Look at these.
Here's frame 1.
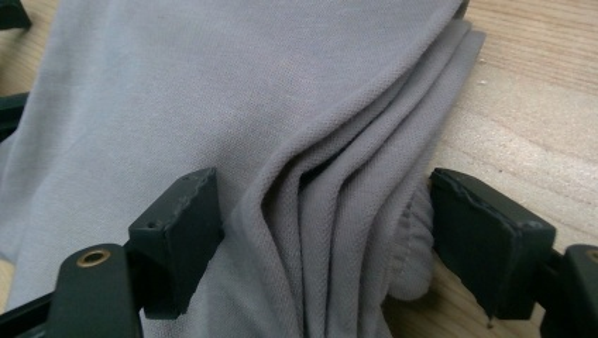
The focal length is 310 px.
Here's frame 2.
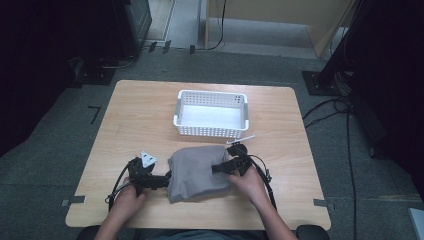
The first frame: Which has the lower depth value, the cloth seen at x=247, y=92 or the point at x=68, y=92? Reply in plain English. Comparing the cloth seen at x=247, y=92 and the point at x=68, y=92, the smaller distance from the camera belongs to the cloth seen at x=247, y=92.
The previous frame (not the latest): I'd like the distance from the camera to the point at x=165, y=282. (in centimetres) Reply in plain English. The z-distance from the camera to the point at x=165, y=282 is 6.6 centimeters.
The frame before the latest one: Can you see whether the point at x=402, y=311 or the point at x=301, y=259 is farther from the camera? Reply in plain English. Ranking the point at x=402, y=311 and the point at x=301, y=259 by depth, the farther comes out as the point at x=402, y=311.
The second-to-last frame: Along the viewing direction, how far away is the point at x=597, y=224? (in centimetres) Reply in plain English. The point at x=597, y=224 has a depth from the camera of 8.8 centimeters.
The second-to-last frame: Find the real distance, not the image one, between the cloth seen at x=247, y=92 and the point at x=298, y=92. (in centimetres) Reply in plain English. Measured in 3D, the distance from the cloth seen at x=247, y=92 to the point at x=298, y=92 is 1.7 centimeters.
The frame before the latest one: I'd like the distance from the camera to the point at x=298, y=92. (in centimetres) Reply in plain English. Measured from the camera, the point at x=298, y=92 is 9.8 centimeters away.
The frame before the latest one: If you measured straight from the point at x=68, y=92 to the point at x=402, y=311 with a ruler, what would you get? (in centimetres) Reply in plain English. The point at x=68, y=92 and the point at x=402, y=311 sit about 18.4 centimeters from each other.
